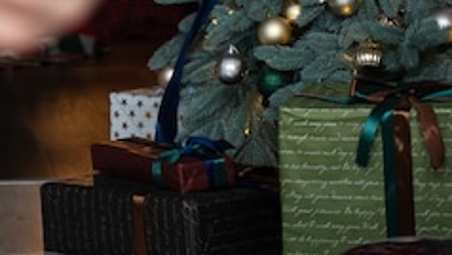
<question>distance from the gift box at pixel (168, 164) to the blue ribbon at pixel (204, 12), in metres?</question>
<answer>0.292 m</answer>
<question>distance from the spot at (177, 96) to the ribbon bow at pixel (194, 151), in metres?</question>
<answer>0.200 m</answer>
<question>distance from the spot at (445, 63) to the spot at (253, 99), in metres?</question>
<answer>0.363 m</answer>
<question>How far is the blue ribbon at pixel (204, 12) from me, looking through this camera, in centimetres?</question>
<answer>445.0 cm</answer>
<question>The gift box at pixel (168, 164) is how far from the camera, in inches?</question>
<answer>168.9 in</answer>
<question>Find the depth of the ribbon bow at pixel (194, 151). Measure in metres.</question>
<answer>4.340 m</answer>
